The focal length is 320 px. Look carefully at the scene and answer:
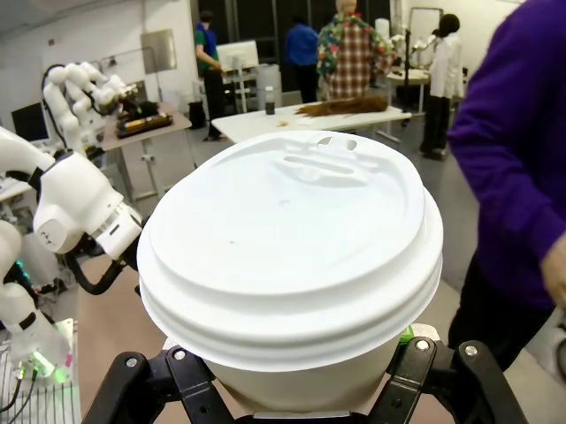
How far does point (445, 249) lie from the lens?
83.09 inches

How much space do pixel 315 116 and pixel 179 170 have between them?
81.71 inches

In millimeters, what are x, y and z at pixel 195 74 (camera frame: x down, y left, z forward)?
(-2784, 1680, 5622)

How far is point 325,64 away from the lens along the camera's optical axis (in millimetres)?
2330

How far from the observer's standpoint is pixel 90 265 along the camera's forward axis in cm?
82.2

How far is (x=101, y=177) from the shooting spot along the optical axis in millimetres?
456

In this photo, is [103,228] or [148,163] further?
[148,163]

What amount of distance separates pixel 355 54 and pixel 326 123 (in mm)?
930

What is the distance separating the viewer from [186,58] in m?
5.406

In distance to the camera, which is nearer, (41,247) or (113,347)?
(113,347)

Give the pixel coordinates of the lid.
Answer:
(292, 229)

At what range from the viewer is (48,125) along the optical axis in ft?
7.081

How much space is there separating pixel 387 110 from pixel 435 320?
136.9 cm

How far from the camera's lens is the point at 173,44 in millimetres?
5181

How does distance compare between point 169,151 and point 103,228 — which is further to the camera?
point 169,151

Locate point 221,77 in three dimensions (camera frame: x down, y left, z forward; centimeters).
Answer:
(-189.5, 81.2, 396.6)

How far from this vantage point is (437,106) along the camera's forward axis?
3.197m

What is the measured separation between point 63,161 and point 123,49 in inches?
233.47
